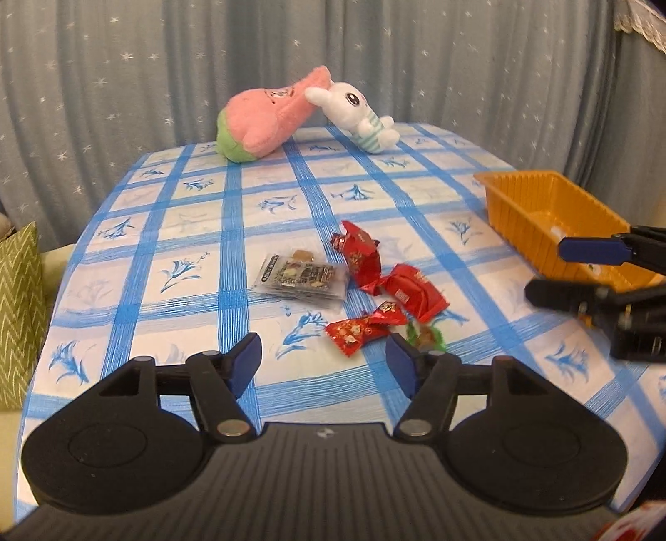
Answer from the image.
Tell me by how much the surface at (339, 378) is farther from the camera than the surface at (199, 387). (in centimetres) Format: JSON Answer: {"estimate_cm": 15.2}
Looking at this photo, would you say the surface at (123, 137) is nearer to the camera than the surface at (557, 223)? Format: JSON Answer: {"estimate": false}
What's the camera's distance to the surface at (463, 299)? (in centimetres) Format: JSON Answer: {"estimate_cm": 29.0}
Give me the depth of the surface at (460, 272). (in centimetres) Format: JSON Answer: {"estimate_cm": 32.1}
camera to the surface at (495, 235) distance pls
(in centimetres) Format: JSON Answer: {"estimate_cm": 37.7}
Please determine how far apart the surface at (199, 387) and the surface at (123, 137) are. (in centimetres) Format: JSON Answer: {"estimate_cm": 84.2}
